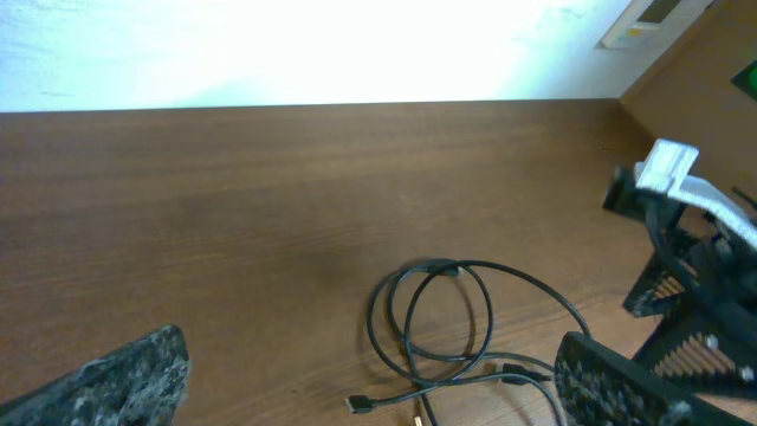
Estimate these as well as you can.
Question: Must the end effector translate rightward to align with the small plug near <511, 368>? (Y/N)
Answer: Y.

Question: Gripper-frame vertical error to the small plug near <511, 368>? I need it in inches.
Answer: 11.2 in down.

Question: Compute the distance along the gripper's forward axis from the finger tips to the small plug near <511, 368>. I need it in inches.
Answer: 9.8 in.

